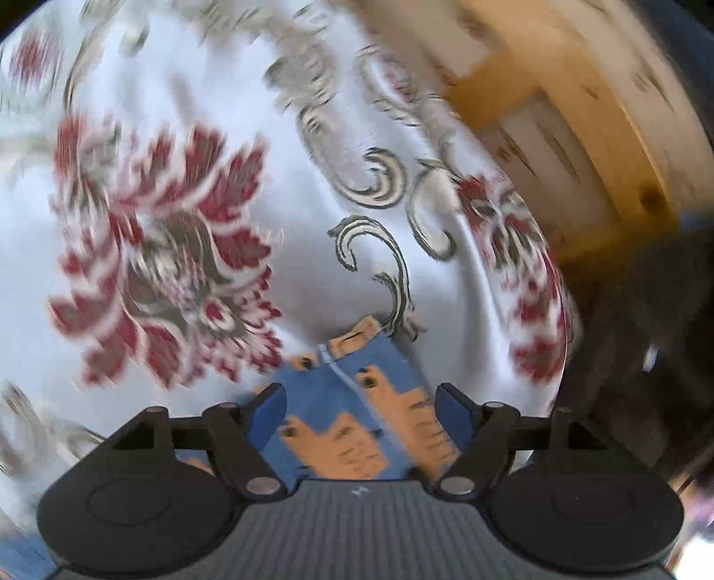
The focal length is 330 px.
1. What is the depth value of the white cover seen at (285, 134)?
163 mm
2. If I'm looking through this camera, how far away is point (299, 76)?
168 mm
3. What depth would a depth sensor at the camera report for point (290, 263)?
174 mm
